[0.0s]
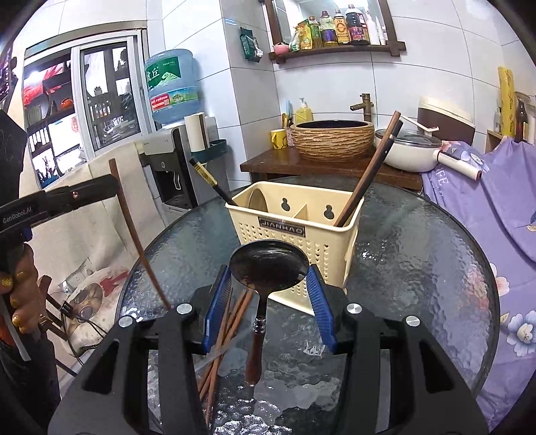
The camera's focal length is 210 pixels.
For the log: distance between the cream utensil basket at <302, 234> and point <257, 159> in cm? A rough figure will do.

87

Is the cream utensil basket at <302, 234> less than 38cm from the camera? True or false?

True.

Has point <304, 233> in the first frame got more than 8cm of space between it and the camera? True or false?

True.

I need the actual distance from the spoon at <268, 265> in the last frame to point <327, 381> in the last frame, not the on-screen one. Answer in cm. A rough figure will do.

17

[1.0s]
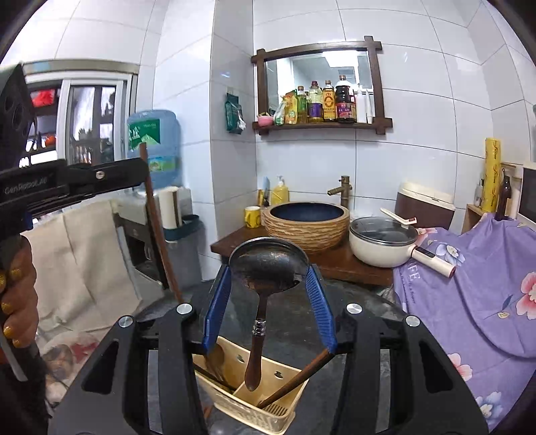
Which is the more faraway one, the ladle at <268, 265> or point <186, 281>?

point <186, 281>

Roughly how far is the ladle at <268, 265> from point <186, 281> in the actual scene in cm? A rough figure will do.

106

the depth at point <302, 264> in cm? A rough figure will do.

13

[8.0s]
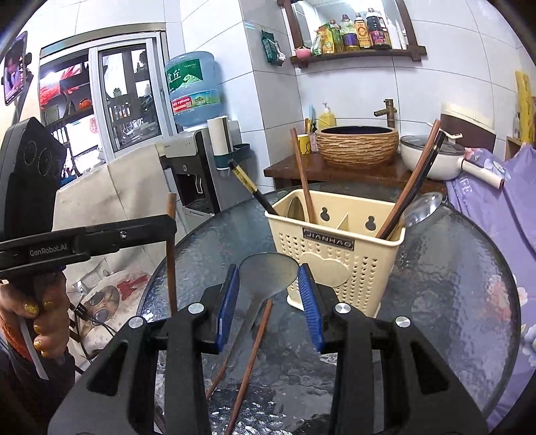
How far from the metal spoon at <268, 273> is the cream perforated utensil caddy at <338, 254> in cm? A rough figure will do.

8

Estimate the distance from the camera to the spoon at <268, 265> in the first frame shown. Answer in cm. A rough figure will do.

13

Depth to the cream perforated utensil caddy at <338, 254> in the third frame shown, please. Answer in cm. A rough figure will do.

18

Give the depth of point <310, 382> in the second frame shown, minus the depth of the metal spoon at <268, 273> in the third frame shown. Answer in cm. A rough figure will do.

16

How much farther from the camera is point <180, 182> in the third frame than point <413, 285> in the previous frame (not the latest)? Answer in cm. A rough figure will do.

51

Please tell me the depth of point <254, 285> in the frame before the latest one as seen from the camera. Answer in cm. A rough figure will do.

13

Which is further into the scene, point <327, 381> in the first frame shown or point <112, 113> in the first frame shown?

point <112, 113> in the first frame shown

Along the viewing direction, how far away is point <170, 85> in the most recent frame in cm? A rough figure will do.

78

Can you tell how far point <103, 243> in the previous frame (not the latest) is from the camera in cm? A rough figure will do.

85

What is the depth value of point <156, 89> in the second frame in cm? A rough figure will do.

96

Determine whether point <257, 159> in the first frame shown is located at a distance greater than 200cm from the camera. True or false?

False.

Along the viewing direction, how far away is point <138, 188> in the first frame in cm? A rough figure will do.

99

